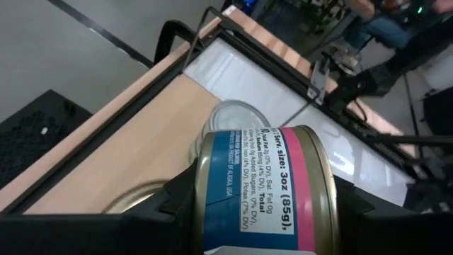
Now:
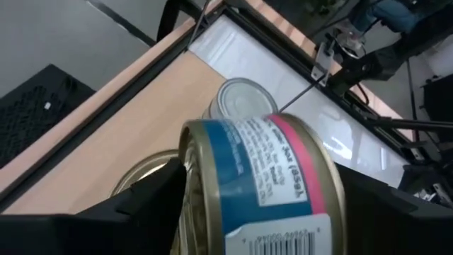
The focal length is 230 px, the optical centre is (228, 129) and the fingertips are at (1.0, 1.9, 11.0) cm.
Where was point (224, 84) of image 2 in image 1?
[218, 106]
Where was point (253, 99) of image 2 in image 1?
[247, 121]
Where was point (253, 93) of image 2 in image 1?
[246, 115]
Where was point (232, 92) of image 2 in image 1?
[225, 114]
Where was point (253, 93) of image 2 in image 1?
[247, 115]
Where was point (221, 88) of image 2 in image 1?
[214, 110]
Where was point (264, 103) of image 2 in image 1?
[258, 125]
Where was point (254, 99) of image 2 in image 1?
[248, 121]
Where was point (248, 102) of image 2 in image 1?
[241, 124]
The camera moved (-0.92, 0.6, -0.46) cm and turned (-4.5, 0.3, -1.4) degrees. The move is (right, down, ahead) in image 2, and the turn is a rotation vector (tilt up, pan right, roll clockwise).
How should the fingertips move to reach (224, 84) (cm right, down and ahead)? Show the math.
In image 1: (218, 106)
Lens distortion: small
Without the rotation = (218, 106) rotated by (4.5, -0.3, 1.4) degrees = (217, 87)
Shift in x = 217 - 224 = -7 px, too small to triangulate
Depth by eye ≈ 28.9 cm
Right of the camera = (x - centre x) * depth / focal length = (224 - 228) * 28.9 / 230 = -0.5 cm
Down from the camera = (y - centre y) * depth / focal length = (84 - 129) * 28.9 / 230 = -5.7 cm
Offset = (right, down, depth) - fingertips = (-0.5, -5.7, 28.9) - (1.0, 1.9, 11.0) = (-1.5, -7.6, 17.9) cm
Is that point where the fingertips would close? no
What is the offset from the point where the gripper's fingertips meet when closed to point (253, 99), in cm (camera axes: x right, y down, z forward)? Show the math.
In image 1: (247, 121)
Lens distortion: small
Without the rotation = (247, 121) rotated by (4.5, -0.3, 1.4) degrees = (246, 103)
Shift in x = 246 - 253 = -7 px, too small to triangulate
Depth by eye ≈ 29.7 cm
Right of the camera = (x - centre x) * depth / focal length = (253 - 228) * 29.7 / 230 = 3.2 cm
Down from the camera = (y - centre y) * depth / focal length = (99 - 129) * 29.7 / 230 = -3.9 cm
Offset = (right, down, depth) - fingertips = (3.2, -3.9, 29.7) - (1.0, 1.9, 11.0) = (2.2, -5.8, 18.7) cm
Is that point where the fingertips would close? no
